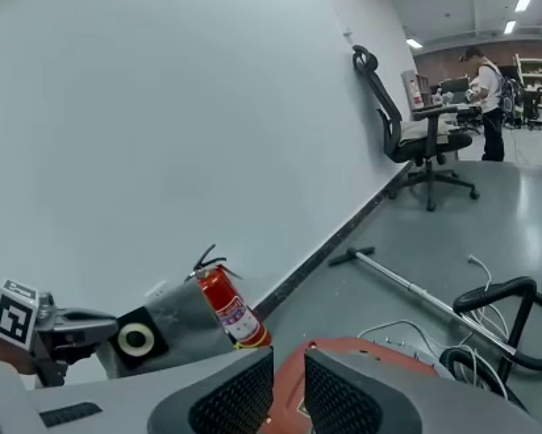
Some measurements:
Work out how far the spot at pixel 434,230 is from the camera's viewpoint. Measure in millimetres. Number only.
917
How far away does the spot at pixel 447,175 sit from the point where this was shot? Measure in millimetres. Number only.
1177
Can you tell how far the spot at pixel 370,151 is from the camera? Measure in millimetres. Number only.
1327
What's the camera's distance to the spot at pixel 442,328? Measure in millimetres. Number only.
469
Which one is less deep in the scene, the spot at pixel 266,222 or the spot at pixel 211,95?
spot at pixel 211,95
